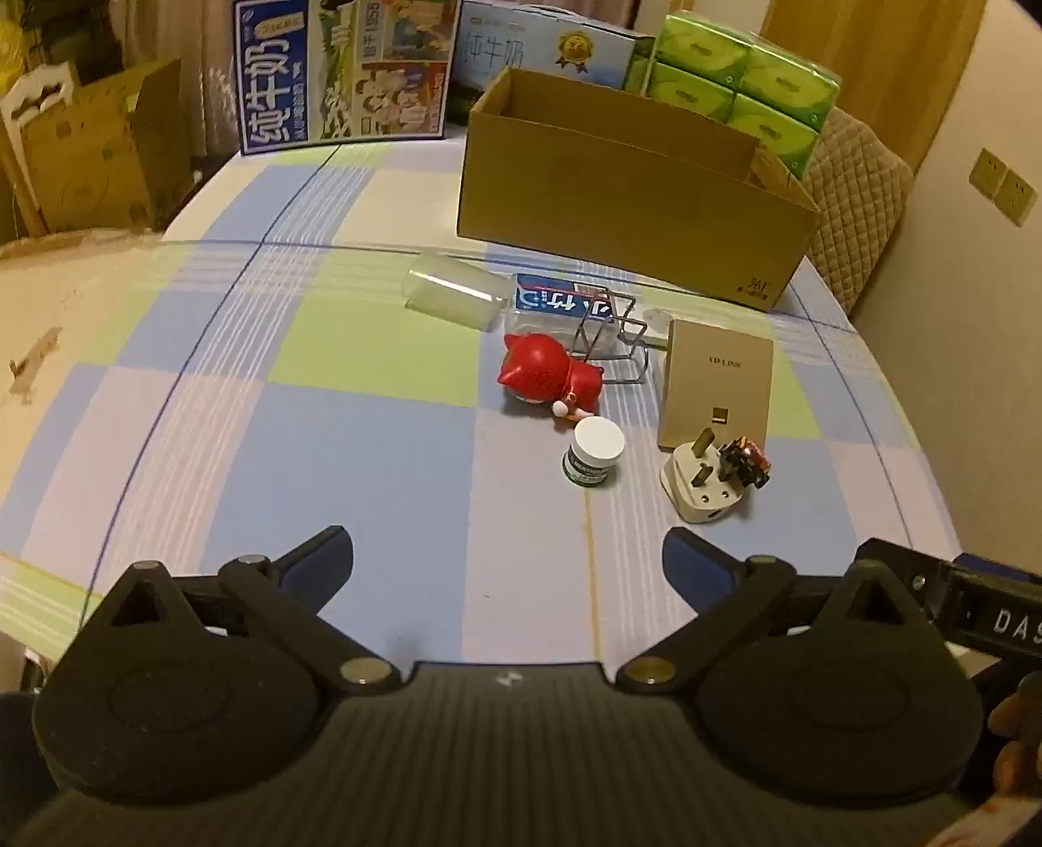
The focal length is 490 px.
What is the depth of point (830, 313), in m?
0.484
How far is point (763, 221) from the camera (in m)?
0.370
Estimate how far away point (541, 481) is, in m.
0.289
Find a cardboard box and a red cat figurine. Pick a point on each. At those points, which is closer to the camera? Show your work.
Cardboard box: pixel (613, 178), depth ≈ 36.8 cm
Red cat figurine: pixel (537, 372), depth ≈ 29.6 cm
Depths: 29.6 < 36.8
Answer: red cat figurine
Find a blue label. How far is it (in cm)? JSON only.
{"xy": [269, 27], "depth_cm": 37.0}
